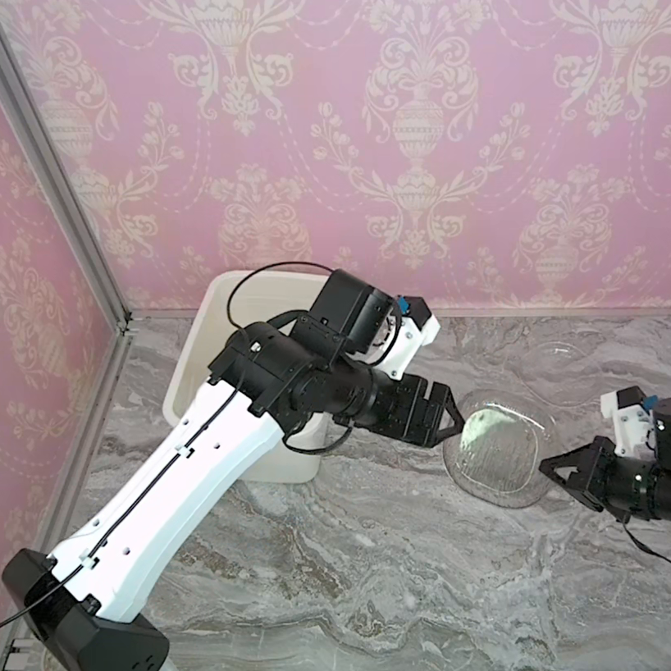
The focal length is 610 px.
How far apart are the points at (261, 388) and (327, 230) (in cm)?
69.8
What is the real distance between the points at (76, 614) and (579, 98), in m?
0.928
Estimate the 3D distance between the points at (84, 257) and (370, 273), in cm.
53.0
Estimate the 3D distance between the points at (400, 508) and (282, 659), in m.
0.277
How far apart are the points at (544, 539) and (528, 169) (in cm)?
60.4
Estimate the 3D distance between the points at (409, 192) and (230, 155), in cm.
30.5
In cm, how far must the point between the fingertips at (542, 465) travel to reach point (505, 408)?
8.3
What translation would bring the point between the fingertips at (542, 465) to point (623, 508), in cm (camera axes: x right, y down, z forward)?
6.1, 3.2, -9.7
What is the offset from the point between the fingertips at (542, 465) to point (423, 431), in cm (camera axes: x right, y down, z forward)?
-15.8, -5.8, -15.4
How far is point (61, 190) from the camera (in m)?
1.020
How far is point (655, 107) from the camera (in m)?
0.938
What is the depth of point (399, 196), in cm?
106.7
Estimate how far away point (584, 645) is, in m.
0.835
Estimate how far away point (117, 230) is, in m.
1.125
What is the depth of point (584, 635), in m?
0.845
